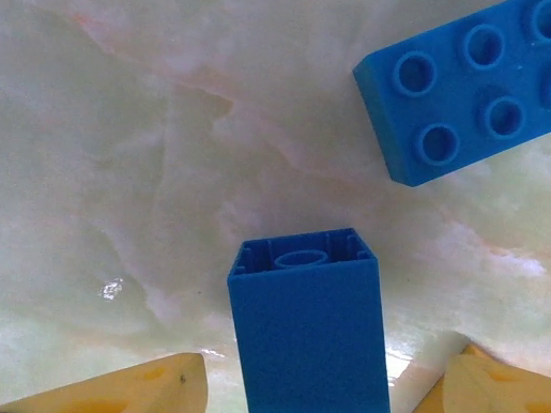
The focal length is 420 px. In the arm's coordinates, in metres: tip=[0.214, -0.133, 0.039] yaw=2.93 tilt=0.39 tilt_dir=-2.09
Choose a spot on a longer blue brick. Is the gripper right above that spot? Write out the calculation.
Longer blue brick: at (514, 70)
Where the gripper would land: (324, 349)
Gap right in the picture: about 0.043 m
Gap up in the picture: about 0.062 m
Picture right, in the arm's axes = (cos(yaw), sin(yaw)) = (cos(2.93), sin(2.93)) = (-0.978, 0.210)
Picture up, in the arm's axes = (-sin(yaw), cos(yaw)) = (-0.210, -0.978)
Move = gap right * picture right + gap up * picture up = 0.043 * (-0.978, 0.210) + 0.062 * (-0.210, -0.978) = (-0.055, -0.052) m
Goal = tip + move = (0.214, -0.133) + (-0.055, -0.052) = (0.159, -0.185) m
Length of the move = sqrt((-0.055)^2 + (-0.052)^2) = 0.076 m
Lined up (within 0.02 m)? 0.076 >= 0.02, so no
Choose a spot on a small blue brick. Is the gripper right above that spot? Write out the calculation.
Small blue brick: at (308, 331)
Where the gripper would land: (324, 349)
Gap right in the picture: about -0.004 m
Gap up in the picture: about 0.006 m
Picture right, in the arm's axes = (cos(yaw), sin(yaw)) = (cos(2.93), sin(2.93)) = (-0.978, 0.210)
Picture up, in the arm's axes = (-sin(yaw), cos(yaw)) = (-0.210, -0.978)
Move = gap right * picture right + gap up * picture up = -0.004 * (-0.978, 0.210) + 0.006 * (-0.210, -0.978) = (0.003, -0.007) m
Goal = tip + move = (0.214, -0.133) + (0.003, -0.007) = (0.217, -0.140) m
Length of the move = sqrt(0.003^2 + (-0.007)^2) = 0.008 m
Lined up (within 0.02 m)? 0.008 < 0.02, so yes
